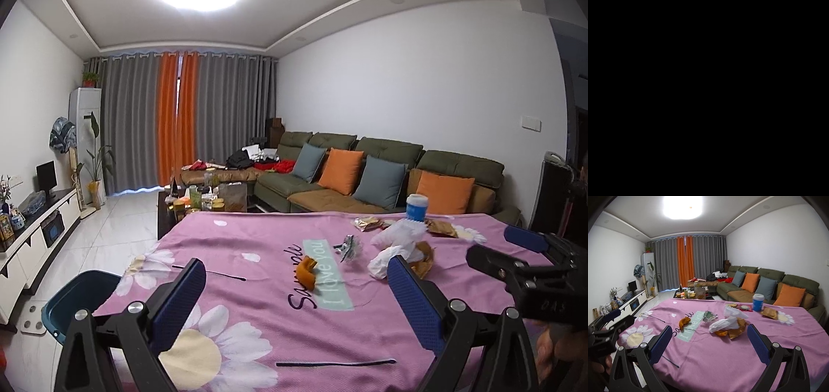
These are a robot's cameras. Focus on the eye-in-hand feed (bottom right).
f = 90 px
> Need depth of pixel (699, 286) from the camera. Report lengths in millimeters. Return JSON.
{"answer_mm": 1974}
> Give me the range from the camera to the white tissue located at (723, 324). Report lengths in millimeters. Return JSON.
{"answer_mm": 273}
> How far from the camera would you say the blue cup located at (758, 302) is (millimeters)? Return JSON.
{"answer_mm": 381}
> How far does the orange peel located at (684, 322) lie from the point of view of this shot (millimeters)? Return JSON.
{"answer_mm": 326}
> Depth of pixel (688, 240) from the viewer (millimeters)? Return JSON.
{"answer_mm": 3143}
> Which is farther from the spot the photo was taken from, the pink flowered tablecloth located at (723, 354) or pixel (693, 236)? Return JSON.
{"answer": "pixel (693, 236)"}
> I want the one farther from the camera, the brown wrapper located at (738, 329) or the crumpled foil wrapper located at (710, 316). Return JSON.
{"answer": "crumpled foil wrapper"}
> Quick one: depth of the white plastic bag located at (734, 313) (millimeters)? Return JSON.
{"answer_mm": 272}
